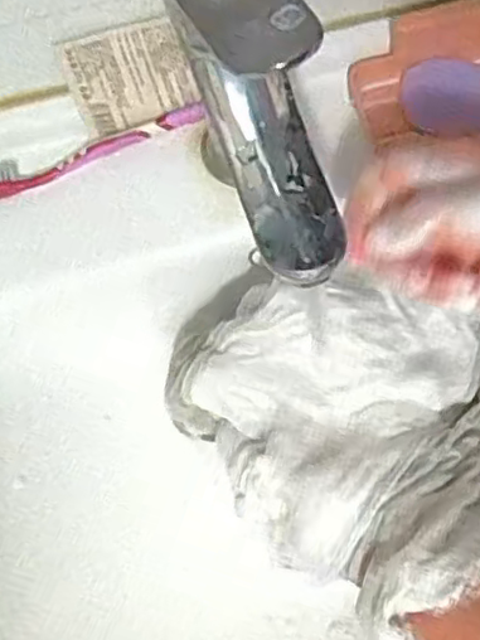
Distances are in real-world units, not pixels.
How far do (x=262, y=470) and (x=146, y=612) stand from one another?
0.135m

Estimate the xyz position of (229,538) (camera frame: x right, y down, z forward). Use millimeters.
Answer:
(-5, 138, 520)

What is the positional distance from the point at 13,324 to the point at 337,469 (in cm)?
21.3

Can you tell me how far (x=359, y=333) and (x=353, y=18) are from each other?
0.193 metres

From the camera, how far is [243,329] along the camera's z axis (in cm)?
42.8

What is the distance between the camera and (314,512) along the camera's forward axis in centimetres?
40.2

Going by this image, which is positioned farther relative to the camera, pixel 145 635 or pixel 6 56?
pixel 145 635

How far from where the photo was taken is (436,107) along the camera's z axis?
17.88 inches

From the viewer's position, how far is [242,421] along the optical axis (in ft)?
1.437

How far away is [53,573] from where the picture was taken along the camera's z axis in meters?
0.477

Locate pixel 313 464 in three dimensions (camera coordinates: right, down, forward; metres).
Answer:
(0.040, 0.075, 0.419)

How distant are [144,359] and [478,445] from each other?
0.222 m

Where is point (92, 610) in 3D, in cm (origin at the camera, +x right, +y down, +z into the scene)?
(-8.2, 16.3, 47.7)

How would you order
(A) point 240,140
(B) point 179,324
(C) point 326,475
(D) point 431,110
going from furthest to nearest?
(B) point 179,324
(D) point 431,110
(C) point 326,475
(A) point 240,140

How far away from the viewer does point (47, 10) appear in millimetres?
399

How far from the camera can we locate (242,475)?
0.425 metres

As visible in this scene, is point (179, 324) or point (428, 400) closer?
point (428, 400)

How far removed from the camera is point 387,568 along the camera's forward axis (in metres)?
0.369

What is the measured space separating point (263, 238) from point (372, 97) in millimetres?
178

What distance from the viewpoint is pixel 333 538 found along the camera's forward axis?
0.407 m

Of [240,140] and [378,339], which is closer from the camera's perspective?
[240,140]

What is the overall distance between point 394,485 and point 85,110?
27.1 cm

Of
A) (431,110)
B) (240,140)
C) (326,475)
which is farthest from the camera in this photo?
(431,110)
